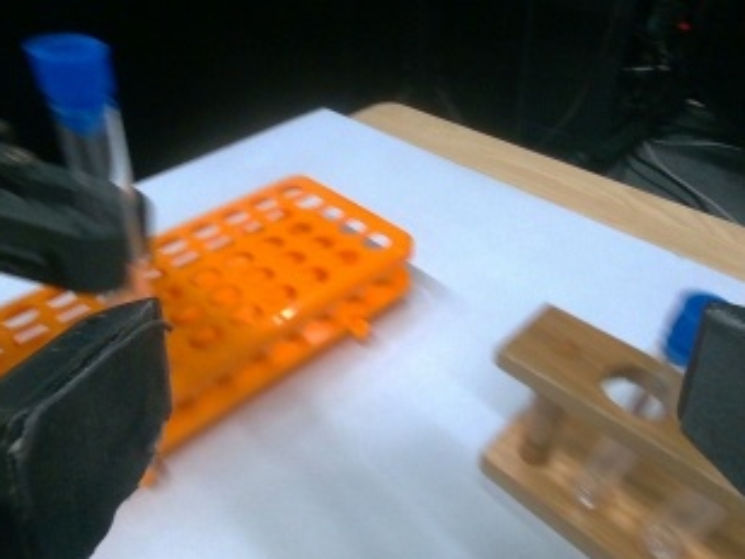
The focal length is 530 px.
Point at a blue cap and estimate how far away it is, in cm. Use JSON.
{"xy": [68, 56], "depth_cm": 12.6}
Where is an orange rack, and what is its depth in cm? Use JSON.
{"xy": [274, 272], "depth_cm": 29.8}
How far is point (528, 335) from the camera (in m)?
0.20
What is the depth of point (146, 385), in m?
0.08
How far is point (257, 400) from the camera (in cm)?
29.0
